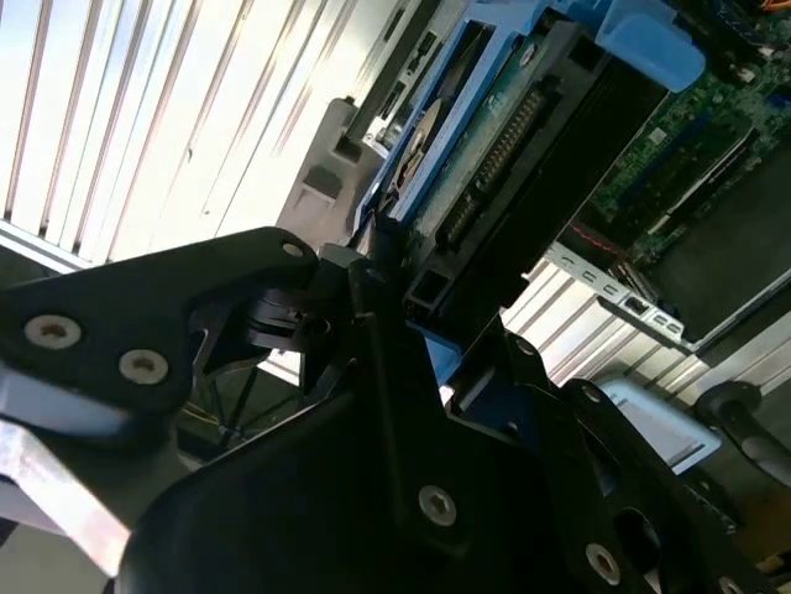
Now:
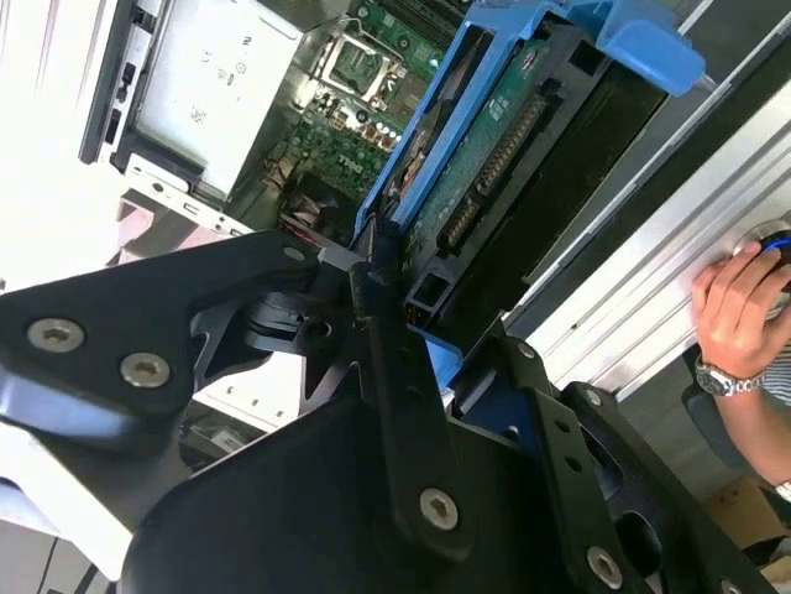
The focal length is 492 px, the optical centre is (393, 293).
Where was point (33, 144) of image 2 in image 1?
[202, 129]
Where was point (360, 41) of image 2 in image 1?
hidden
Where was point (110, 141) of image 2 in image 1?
[384, 116]
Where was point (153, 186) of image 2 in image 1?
hidden
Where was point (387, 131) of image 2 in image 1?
hidden
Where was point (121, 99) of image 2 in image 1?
[411, 70]
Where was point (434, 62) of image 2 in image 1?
hidden
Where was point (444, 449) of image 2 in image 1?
on the gripper
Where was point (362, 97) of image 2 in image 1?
hidden
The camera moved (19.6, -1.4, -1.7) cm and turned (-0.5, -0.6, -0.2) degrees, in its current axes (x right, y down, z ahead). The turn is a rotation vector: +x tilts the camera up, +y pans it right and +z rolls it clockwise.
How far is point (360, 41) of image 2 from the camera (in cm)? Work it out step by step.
Same point in image 1: hidden, so can't triangulate
Depth by eye ≈ 41.6 cm
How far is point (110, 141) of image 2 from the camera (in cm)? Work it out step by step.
Same point in image 1: (384, 116)
Lens distortion: small
Corrected for the turn = (384, 116) rotated by (0.5, 0.6, 0.2) degrees = (390, 111)
Shift in x = 390 - 110 = 280 px
Pixels from centre = 390 - 393 = -3 px
Depth = (focal length × move right - pixels from centre × move ahead) / shift = (492 × 19.6 - (-3) × (-1.7)) / 280 = (9643.2 - 5.1) / 280 = 9638.1 / 280 = 34.4 cm
